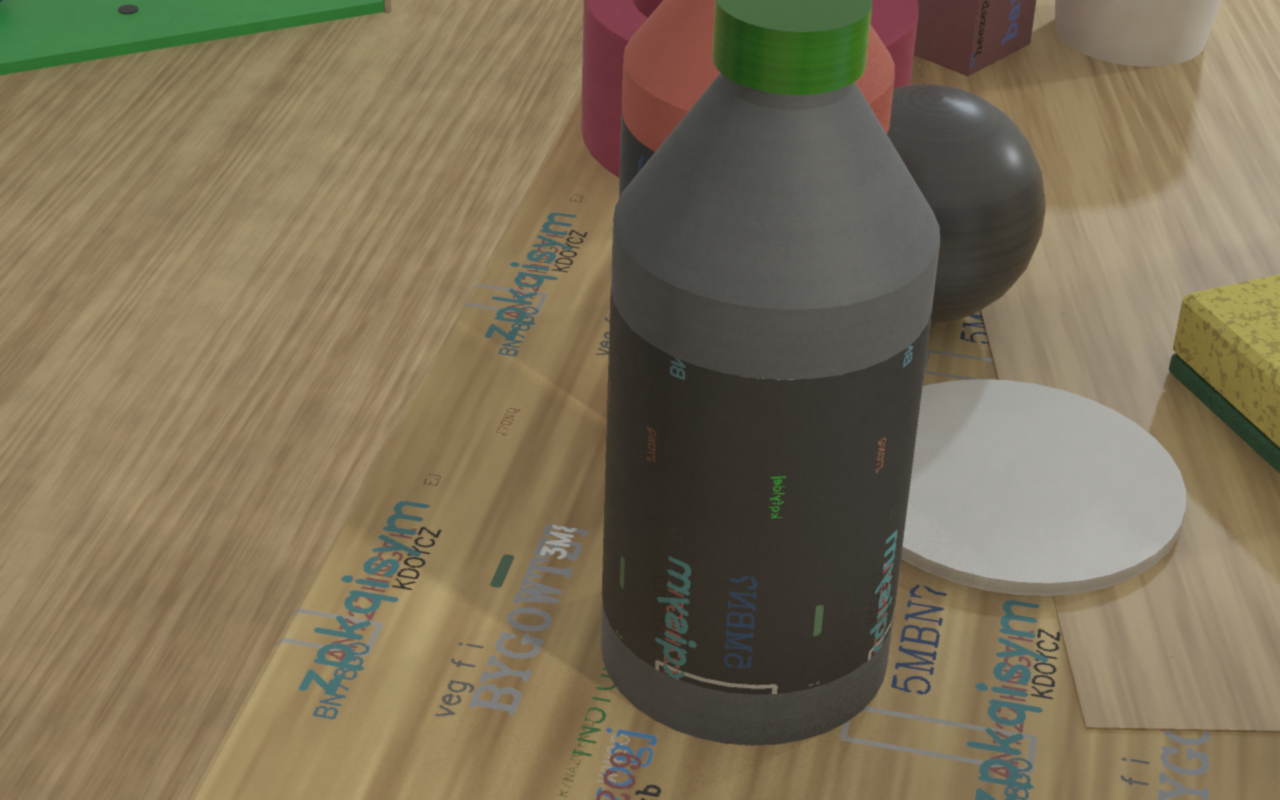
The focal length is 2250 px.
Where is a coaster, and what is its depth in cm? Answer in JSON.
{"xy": [1036, 490], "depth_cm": 56.7}
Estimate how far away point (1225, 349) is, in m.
0.593
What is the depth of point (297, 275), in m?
2.099
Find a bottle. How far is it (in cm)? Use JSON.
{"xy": [764, 389], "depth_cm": 44.0}
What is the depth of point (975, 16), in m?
0.758
